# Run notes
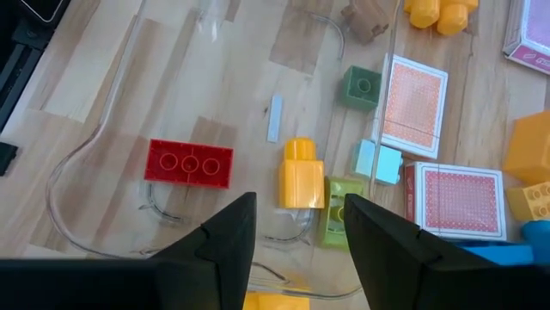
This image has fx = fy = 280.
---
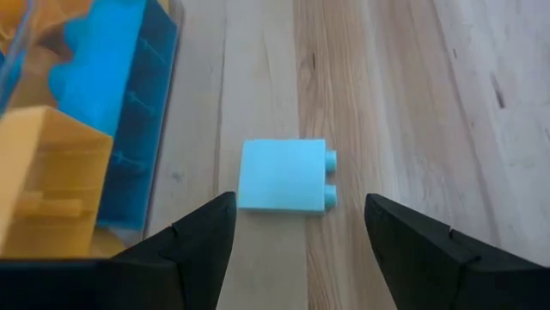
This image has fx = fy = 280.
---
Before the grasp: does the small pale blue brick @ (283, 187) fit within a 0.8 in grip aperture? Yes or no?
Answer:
no
